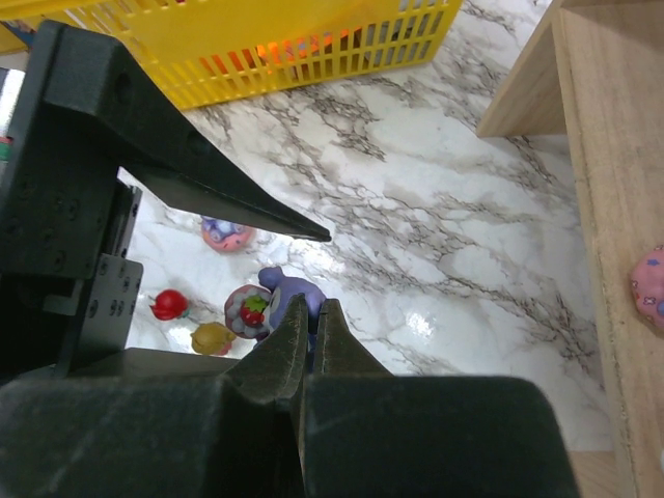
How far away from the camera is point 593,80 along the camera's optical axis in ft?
0.956

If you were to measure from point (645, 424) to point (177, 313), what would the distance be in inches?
16.64

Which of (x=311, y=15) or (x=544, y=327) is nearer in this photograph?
(x=311, y=15)

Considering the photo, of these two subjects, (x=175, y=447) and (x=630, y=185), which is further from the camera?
(x=630, y=185)

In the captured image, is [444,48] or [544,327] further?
[444,48]

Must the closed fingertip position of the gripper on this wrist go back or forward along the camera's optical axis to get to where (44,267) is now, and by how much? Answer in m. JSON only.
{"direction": "back", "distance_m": 0.042}

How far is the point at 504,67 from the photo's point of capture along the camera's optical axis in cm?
53.1

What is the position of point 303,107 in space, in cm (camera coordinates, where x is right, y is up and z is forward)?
(-4.1, 18.9, 53.4)

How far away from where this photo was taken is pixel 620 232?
0.886ft

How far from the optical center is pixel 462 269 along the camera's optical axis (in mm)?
485

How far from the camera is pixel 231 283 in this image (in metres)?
0.495

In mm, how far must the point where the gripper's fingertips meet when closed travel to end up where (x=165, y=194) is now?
78

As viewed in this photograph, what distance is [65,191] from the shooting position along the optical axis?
0.363ft

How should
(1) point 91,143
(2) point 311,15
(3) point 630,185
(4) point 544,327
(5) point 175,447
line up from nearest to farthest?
(5) point 175,447 < (1) point 91,143 < (3) point 630,185 < (2) point 311,15 < (4) point 544,327

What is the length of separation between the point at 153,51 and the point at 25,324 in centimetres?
36.7

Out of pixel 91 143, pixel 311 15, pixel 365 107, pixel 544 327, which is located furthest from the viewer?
pixel 365 107

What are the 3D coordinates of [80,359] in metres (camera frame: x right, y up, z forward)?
(-0.087, -0.037, 0.138)

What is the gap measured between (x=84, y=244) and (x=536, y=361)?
47.4 centimetres

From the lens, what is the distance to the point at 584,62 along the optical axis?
294 millimetres

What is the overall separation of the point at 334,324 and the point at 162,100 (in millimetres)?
82

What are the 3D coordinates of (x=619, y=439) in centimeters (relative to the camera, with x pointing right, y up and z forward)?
(17.9, -11.8, 25.2)

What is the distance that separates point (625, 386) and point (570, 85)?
0.211m

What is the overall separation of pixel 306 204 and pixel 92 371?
38.9cm

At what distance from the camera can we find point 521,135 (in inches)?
20.16

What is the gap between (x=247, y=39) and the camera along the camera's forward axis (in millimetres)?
415

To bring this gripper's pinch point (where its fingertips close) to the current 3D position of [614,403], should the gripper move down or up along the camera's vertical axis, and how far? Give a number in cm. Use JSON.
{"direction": "down", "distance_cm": 7.7}

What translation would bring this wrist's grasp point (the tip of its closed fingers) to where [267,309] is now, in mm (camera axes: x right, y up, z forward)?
(-25, -7, 37)
